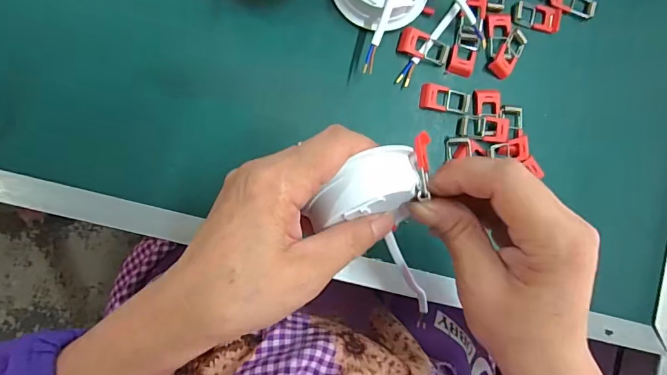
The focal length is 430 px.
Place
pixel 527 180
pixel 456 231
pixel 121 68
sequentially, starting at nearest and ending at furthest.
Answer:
pixel 527 180 → pixel 456 231 → pixel 121 68

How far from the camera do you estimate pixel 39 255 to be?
1002 millimetres

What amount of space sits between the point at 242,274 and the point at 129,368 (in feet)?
0.229

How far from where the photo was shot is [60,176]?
0.283 metres

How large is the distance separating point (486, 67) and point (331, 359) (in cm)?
25.0

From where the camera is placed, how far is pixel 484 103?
12.78 inches

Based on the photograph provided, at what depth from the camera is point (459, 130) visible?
0.322 metres

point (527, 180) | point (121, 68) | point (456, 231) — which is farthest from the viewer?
point (121, 68)

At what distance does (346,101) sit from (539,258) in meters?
0.178

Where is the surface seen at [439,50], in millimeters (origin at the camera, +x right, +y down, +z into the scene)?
(79, -102, 321)

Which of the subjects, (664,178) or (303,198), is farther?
(664,178)

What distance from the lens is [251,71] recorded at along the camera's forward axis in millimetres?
310

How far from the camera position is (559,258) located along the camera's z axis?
18.6 centimetres

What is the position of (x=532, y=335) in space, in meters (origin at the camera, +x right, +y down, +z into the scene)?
(0.092, 0.068, 0.199)

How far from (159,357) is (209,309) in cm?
3.5

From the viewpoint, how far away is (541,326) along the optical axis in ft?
0.642

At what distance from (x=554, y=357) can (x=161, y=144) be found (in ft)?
0.868

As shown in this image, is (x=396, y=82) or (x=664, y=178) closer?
(x=396, y=82)

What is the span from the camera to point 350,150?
20.2cm

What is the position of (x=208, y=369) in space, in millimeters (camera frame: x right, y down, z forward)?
(-98, 143, 338)

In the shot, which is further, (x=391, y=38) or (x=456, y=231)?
(x=391, y=38)

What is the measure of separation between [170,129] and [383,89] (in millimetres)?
154

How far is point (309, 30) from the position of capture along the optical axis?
0.313 meters
